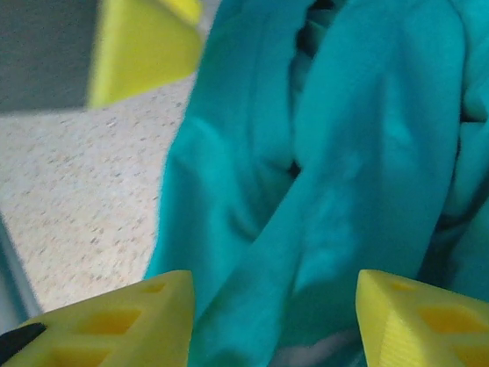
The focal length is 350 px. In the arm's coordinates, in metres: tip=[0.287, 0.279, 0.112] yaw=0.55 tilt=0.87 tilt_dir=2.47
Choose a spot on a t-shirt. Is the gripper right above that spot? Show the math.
T-shirt: at (364, 122)
Spot straight below the gripper: (291, 286)
Error right in the picture ≈ 0.026 m
Error up in the picture ≈ 0.053 m
Picture right, in the arm's axes = (cos(yaw), sin(yaw)) = (cos(0.55), sin(0.55)) = (0.853, 0.523)
Picture up, in the arm's axes = (-sin(yaw), cos(yaw)) = (-0.523, 0.853)
Move = error right * picture right + error up * picture up = 0.026 * (0.853, 0.523) + 0.053 * (-0.523, 0.853) = (-0.006, 0.059) m
Goal = tip + move = (0.287, 0.279) + (-0.006, 0.059) = (0.281, 0.338) m
Distance to move = sqrt((-0.006)^2 + 0.059^2) = 0.059 m
Lined up (within 0.02 m)? 0.059 >= 0.02, so no
